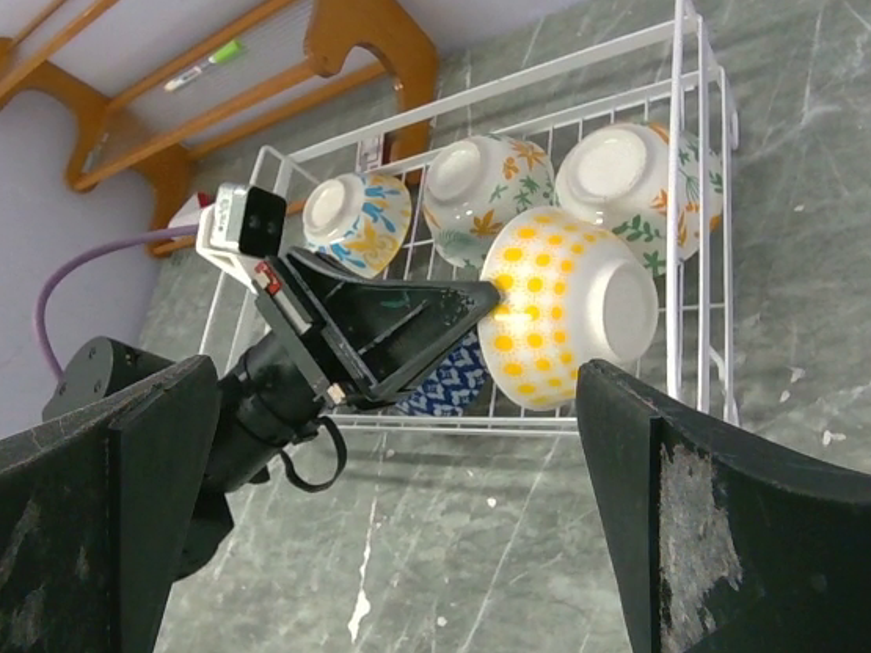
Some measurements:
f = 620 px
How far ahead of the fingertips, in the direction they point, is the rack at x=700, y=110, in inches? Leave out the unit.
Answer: 9.3
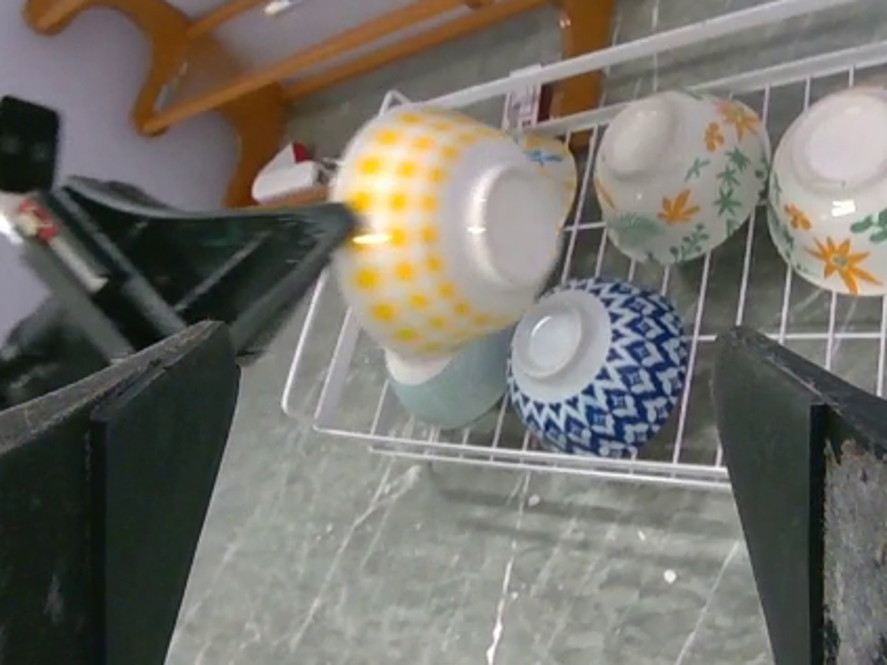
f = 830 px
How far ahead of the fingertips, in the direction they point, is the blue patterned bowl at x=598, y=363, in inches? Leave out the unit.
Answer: 6.1
